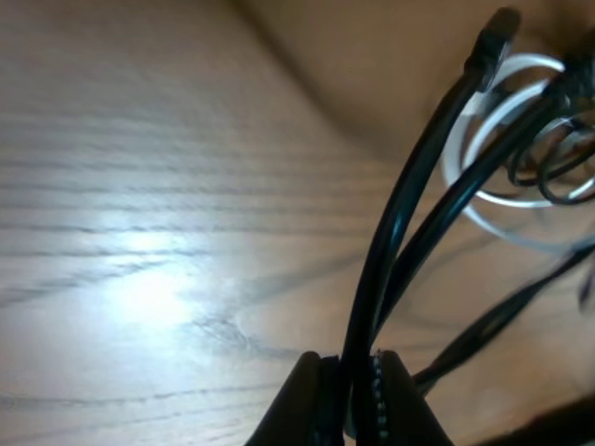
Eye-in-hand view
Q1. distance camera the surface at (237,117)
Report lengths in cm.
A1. 17.2 centimeters

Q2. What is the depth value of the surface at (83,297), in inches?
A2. 7.3 inches

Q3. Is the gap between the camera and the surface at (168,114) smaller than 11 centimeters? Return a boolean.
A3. false

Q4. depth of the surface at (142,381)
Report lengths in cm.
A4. 21.3 centimeters

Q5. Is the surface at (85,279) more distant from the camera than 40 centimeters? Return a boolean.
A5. false

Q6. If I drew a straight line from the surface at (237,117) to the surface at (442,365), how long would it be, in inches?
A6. 8.2 inches

